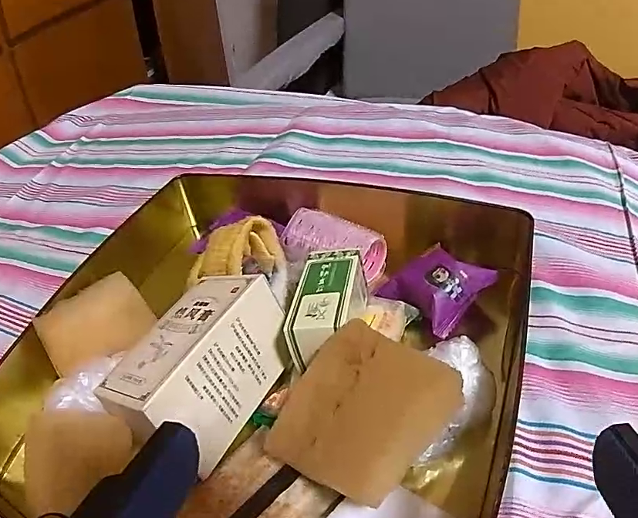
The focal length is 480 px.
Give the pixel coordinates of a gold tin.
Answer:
[518, 286]

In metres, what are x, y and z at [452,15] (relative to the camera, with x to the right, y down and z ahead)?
(0.260, -0.515, 0.872)

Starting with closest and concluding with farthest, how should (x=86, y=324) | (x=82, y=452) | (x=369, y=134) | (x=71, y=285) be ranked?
(x=82, y=452) → (x=86, y=324) → (x=71, y=285) → (x=369, y=134)

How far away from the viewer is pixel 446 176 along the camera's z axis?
39.8 centimetres

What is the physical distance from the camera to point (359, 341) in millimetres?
198

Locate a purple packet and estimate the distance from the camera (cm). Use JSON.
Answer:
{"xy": [440, 286], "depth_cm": 25.8}

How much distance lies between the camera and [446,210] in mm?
293

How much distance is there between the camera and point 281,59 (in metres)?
0.778

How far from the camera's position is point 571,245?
0.302 meters

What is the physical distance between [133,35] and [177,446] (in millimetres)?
1179

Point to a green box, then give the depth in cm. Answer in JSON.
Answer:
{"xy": [325, 301], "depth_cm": 23.2}

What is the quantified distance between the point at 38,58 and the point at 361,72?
704 millimetres

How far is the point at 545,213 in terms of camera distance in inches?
13.36

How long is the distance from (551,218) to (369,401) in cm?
24.0

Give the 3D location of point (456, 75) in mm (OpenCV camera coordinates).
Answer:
(282, -398, 935)

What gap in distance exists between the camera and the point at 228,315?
22.2 centimetres

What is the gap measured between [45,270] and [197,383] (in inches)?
11.03

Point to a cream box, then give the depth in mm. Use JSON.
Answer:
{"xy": [201, 360], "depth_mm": 206}

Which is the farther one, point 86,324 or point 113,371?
point 86,324

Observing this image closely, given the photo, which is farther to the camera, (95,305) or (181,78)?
(181,78)

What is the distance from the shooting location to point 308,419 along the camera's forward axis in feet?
0.611
